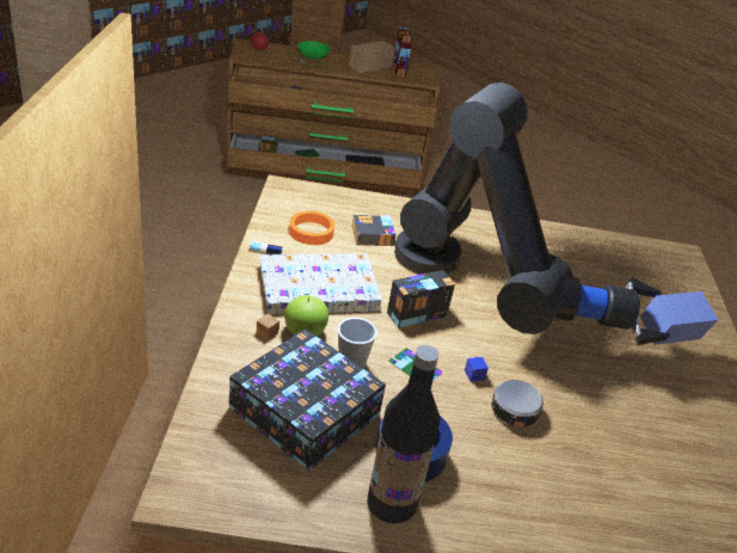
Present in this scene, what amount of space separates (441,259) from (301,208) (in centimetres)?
35.5

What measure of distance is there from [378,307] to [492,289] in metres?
0.264

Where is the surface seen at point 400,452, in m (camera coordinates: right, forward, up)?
(0.043, 1.055, -0.234)

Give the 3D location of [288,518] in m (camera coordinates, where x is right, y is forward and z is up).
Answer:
(-0.113, 1.130, -0.344)

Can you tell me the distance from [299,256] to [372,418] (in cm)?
42.4

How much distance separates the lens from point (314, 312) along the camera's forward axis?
4.580 ft

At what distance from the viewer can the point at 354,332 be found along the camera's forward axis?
139.1 centimetres

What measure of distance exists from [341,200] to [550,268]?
1.945ft

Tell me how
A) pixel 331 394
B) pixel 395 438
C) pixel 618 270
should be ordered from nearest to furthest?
pixel 395 438, pixel 331 394, pixel 618 270

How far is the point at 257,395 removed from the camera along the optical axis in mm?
1214

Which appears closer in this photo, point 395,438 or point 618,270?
point 395,438

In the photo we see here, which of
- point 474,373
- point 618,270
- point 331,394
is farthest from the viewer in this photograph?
point 618,270

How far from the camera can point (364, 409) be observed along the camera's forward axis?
1252 mm

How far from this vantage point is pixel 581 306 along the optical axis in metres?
1.417

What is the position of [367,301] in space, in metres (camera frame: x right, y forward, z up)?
(-0.002, 1.505, -0.048)

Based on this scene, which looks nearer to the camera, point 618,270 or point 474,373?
point 474,373

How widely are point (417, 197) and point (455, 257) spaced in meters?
0.161

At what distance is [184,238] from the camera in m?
2.864

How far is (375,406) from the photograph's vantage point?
4.204 feet

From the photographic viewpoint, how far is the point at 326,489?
1180mm

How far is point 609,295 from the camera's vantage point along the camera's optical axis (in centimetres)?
142.2

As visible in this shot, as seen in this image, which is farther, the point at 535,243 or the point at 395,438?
the point at 535,243

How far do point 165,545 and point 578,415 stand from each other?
1.064m
